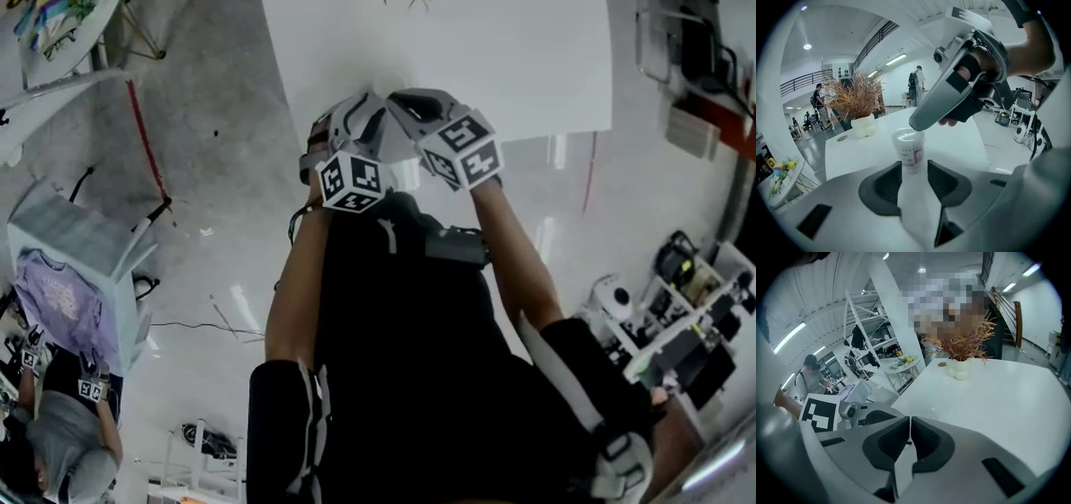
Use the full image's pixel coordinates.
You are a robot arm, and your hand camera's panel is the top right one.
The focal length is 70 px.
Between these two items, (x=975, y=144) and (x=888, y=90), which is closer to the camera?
(x=975, y=144)

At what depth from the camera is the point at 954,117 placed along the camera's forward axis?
0.12 metres

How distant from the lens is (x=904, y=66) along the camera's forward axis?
2.90 metres

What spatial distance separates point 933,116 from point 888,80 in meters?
4.59

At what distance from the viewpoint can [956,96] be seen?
0.264 ft

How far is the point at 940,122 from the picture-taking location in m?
0.12

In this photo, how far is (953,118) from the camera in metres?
0.12

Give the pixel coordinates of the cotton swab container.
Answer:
[909, 147]

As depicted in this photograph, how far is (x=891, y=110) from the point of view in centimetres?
349.1

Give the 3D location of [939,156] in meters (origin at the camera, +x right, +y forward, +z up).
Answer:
(0.061, 0.167, -0.073)

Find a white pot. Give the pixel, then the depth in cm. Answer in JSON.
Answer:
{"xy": [863, 125], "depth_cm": 25.0}

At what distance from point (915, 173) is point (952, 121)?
0.402ft

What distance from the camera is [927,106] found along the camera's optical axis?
0.09m

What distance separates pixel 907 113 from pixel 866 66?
4468mm

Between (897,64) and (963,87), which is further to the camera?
(897,64)

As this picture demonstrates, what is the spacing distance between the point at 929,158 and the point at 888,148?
0.12m

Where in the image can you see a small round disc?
(842, 138)

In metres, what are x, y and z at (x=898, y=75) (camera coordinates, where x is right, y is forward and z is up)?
(-0.775, 3.247, 2.520)

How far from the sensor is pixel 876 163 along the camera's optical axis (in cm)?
16.3

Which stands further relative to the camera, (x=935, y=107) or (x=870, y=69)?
(x=870, y=69)
